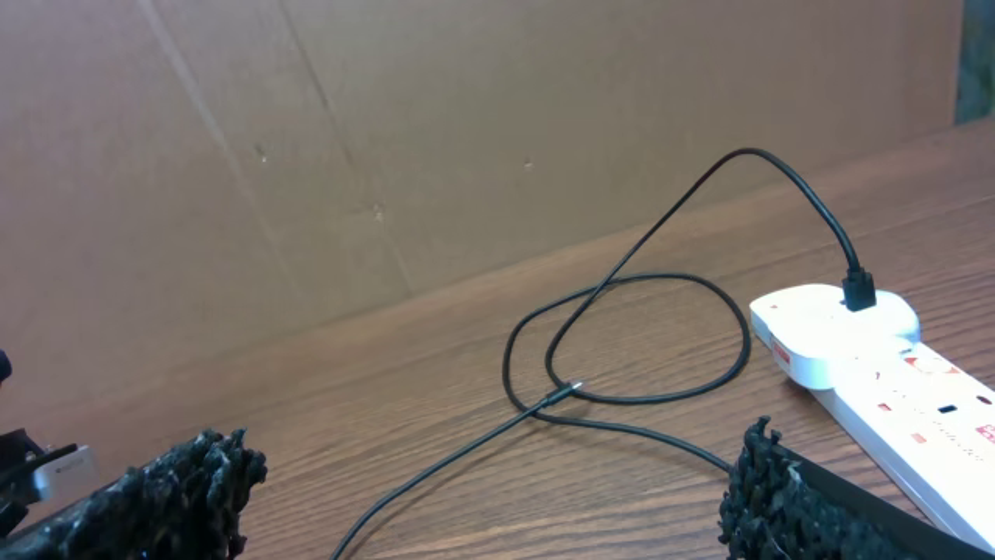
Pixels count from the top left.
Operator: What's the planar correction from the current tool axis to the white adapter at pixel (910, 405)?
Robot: right: 20.8 cm / down: 9.0 cm
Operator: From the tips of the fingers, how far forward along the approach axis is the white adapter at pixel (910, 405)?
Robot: about 13.0 cm
